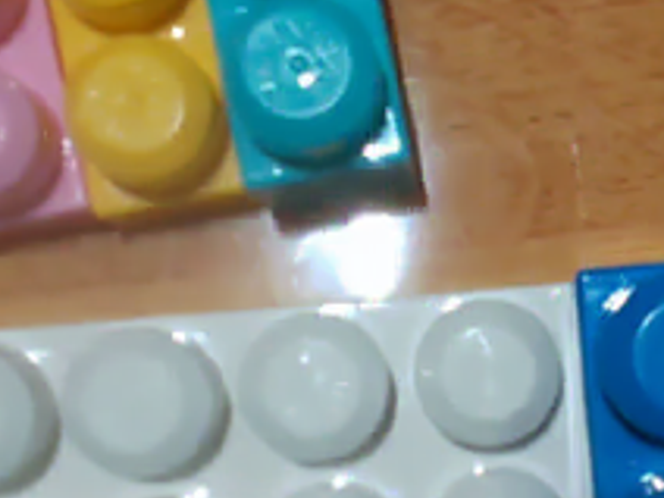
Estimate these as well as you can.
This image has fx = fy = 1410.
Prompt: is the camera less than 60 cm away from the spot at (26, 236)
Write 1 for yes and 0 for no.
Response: 1

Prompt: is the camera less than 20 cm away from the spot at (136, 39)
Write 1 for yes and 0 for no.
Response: 0

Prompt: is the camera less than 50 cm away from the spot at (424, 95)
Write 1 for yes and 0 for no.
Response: 1

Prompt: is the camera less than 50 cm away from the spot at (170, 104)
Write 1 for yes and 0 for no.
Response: 1

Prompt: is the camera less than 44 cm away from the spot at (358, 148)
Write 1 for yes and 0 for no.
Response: 1

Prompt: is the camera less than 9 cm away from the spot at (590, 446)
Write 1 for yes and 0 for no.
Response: 0

